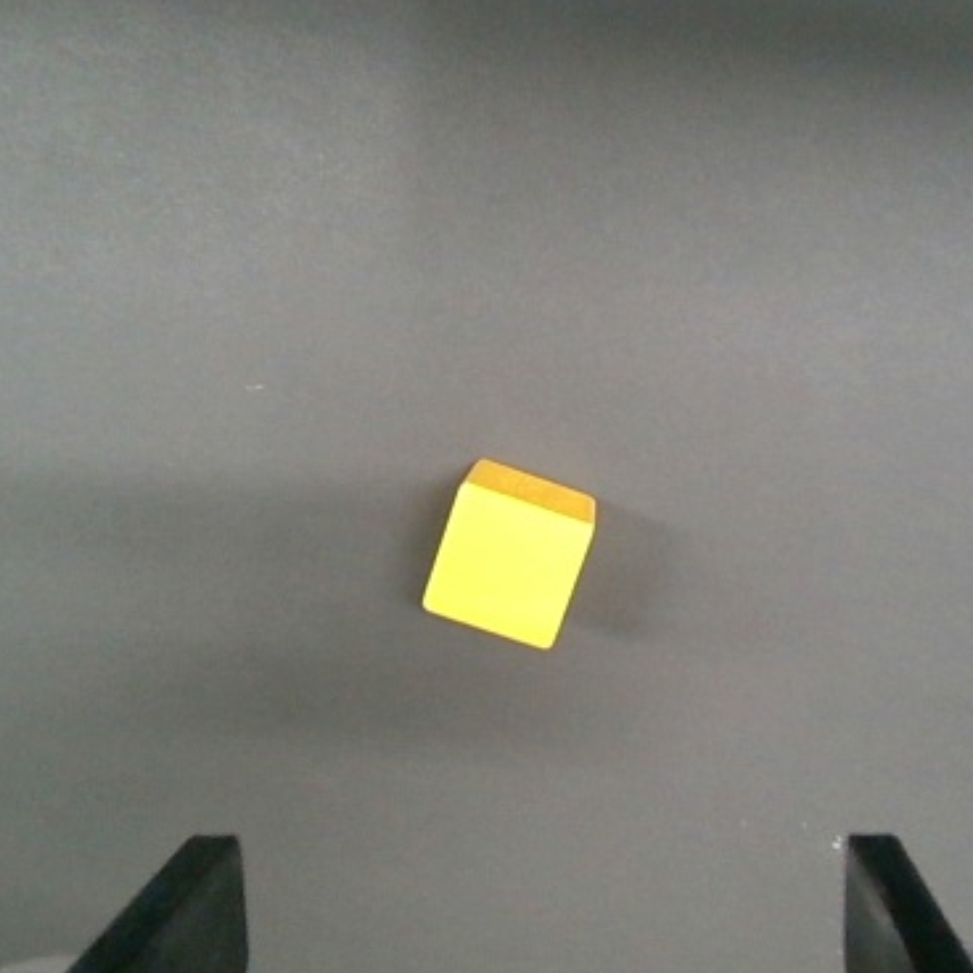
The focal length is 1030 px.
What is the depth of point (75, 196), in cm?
39.0
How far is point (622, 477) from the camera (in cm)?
41.1
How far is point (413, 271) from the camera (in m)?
0.395
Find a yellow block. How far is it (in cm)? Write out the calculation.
Location: (516, 538)
Edges: (444, 531), (577, 576)
Size in the image = sqrt((577 - 444)^2 + (576 - 531)^2) = 140 px
Physical size ≈ 5.0 cm
Distance from the camera = focal length * physical size / size in the image = 1030 * 5.0 / 140 = 36.8 cm
